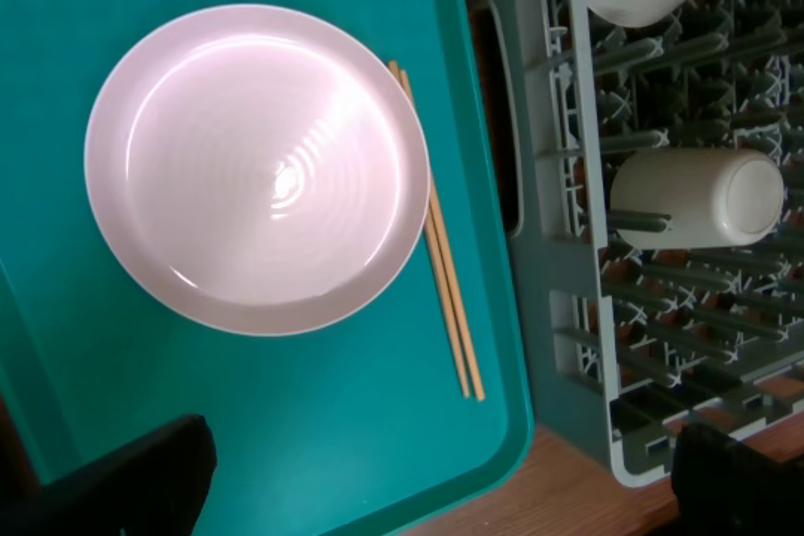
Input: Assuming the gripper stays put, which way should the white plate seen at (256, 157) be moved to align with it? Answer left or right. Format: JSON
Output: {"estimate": "right"}
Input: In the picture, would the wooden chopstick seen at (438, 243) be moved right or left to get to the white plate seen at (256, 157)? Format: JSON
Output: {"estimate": "left"}
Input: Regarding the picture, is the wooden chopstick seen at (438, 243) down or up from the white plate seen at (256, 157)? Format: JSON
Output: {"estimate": "down"}
